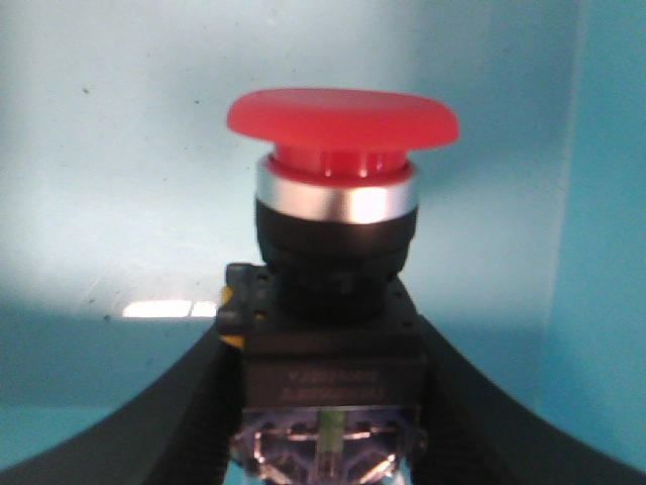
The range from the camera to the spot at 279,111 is 8.2cm.
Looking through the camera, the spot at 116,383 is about 19.1cm away.
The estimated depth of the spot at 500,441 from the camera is 6.7cm.
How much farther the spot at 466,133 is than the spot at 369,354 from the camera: 9.0cm.
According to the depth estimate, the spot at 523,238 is 18.8cm from the camera.
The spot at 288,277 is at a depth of 9.0cm.
